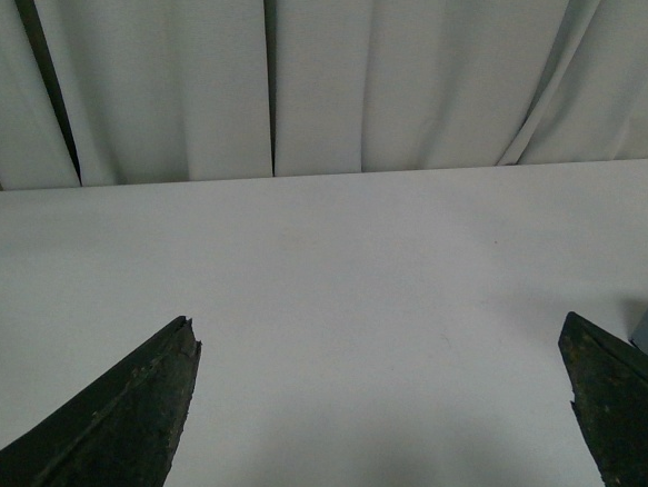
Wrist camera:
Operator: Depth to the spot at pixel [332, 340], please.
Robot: ~33.6 centimetres.
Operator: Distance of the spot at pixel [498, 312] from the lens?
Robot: ~36.3 centimetres.
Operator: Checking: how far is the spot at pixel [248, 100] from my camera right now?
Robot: ~47.0 centimetres.
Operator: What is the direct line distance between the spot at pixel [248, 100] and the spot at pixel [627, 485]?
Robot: ~45.8 centimetres.
